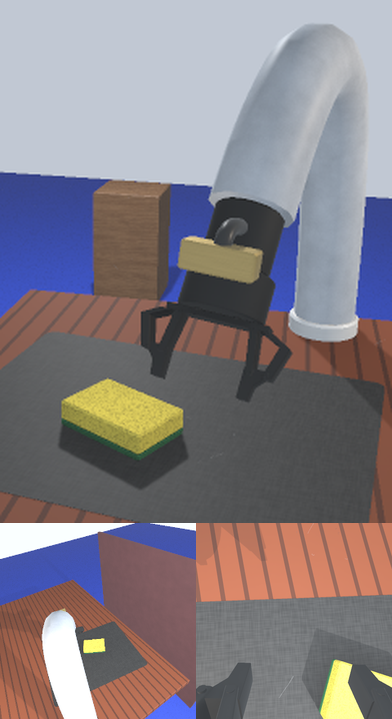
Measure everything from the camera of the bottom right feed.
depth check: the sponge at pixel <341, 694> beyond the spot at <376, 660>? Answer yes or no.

no

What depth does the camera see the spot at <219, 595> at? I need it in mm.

Roughly 190 millimeters from the viewpoint.

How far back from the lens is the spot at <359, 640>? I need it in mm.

The spot at <359, 640> sits about 204 millimeters away.

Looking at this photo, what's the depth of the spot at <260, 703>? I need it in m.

I'd estimate 0.179 meters.

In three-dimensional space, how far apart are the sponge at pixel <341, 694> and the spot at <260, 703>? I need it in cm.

9.3 centimeters or so.

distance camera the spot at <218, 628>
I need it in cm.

Looks like 18.4 centimeters.

